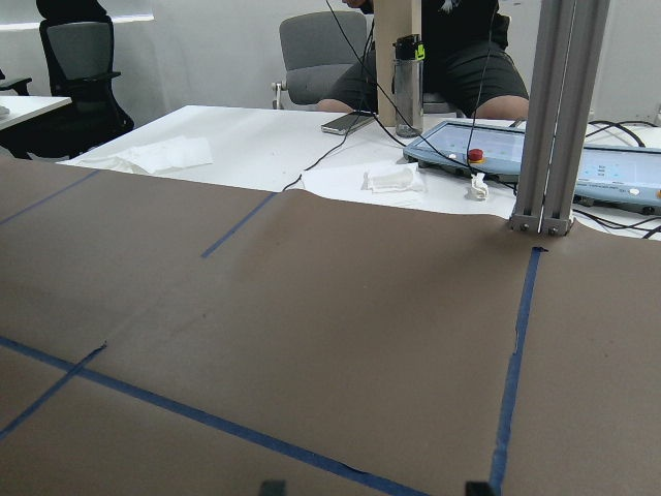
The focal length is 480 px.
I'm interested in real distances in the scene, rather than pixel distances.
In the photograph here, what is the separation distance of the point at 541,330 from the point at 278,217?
39.1cm

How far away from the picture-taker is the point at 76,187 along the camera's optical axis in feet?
2.864

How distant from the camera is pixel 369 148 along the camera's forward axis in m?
1.159

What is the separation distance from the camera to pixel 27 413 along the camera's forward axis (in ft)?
1.428

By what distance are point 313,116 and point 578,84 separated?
3.270 feet

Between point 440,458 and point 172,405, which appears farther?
point 172,405

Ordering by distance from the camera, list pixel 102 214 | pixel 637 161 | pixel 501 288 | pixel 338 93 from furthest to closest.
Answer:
pixel 338 93, pixel 637 161, pixel 102 214, pixel 501 288

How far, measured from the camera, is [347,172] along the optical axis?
41.51 inches

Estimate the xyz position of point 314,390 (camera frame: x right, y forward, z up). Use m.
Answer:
(-0.015, 0.426, -0.128)

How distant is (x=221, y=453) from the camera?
382 millimetres

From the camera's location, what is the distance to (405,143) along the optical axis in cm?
115.9

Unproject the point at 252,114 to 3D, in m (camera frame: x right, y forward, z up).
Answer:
(-0.248, 1.493, 0.413)

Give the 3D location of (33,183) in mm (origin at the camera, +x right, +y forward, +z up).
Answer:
(-572, 914, 121)

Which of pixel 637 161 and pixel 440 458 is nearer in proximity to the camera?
pixel 440 458

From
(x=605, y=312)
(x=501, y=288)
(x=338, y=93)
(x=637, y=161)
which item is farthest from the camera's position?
(x=338, y=93)

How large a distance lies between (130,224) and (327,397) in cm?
46.6

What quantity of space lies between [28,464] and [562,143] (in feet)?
1.958

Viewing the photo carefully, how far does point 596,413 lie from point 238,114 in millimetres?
1354

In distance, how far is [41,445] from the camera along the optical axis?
404 mm

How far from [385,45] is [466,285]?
0.800 meters

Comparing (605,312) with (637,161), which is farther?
(637,161)

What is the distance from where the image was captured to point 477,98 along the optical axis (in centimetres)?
135.2

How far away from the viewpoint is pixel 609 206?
821 mm
